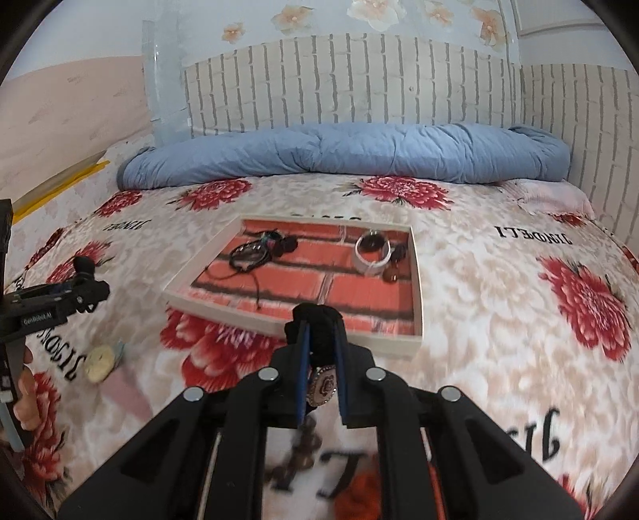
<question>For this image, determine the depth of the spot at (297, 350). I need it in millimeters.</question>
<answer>Approximately 89 millimeters.</answer>
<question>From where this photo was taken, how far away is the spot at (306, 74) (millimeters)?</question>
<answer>Close to 919 millimeters.</answer>
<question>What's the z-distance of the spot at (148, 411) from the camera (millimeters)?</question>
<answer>Around 175 millimeters.</answer>
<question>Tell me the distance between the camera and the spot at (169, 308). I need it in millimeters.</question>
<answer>308 millimeters, roughly.</answer>
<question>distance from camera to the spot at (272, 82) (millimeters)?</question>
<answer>Looks like 954 millimeters.</answer>
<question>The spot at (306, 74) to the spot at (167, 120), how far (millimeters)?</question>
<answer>The distance is about 847 millimeters.</answer>
